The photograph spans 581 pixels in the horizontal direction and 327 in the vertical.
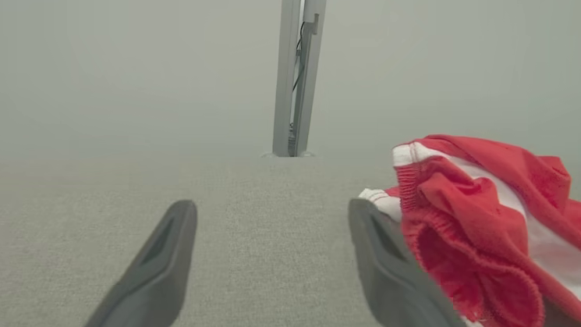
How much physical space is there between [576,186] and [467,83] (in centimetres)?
35.7

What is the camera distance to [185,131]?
70.6cm

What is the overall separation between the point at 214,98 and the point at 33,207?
409 millimetres

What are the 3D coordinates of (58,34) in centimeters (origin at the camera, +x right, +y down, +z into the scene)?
(-36.9, -20.6, 60.3)

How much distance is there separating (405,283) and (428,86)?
728 millimetres

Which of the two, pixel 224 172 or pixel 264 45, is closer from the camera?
pixel 224 172

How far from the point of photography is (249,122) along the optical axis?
0.717 metres

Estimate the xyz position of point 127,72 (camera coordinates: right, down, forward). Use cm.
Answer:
(-27.5, -15.3, 64.6)

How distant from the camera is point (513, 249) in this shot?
0.211m

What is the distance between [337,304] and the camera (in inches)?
9.57

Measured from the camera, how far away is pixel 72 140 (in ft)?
2.239

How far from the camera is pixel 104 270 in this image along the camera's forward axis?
25.4 centimetres

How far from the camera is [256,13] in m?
0.636

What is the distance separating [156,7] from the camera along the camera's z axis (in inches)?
23.95

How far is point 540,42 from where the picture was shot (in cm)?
72.5

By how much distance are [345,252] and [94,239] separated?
0.630 feet

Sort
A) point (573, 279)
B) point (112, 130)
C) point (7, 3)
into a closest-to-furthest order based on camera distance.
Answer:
point (573, 279), point (7, 3), point (112, 130)

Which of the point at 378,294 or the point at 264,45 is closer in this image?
the point at 378,294

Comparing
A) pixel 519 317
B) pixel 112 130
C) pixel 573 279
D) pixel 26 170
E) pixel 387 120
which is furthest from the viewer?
pixel 387 120

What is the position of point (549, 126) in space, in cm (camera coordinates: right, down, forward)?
(53.8, -7.7, 80.7)

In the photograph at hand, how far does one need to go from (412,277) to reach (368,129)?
0.712 m

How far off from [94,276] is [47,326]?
43 millimetres

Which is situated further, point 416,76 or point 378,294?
point 416,76
